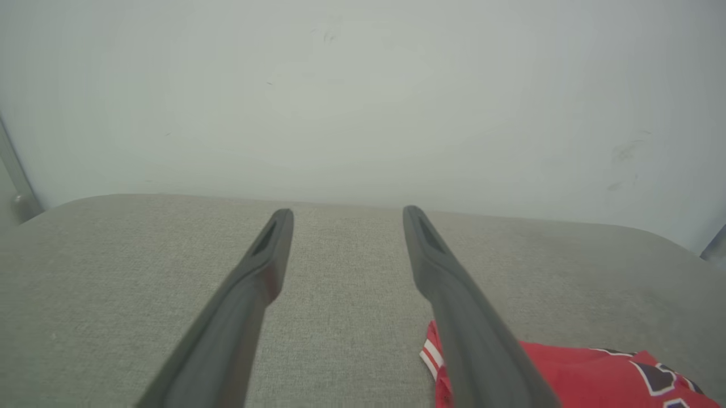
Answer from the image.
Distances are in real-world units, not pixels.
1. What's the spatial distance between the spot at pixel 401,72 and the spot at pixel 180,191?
55.1 cm
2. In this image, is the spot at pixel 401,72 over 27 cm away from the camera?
Yes
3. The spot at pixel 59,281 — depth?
25.9 cm
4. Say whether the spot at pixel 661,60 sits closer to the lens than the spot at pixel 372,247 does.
No
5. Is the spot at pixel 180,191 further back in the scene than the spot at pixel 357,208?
Yes
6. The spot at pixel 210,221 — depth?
38.0 cm
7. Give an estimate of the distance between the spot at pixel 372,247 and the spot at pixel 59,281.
33.2 cm
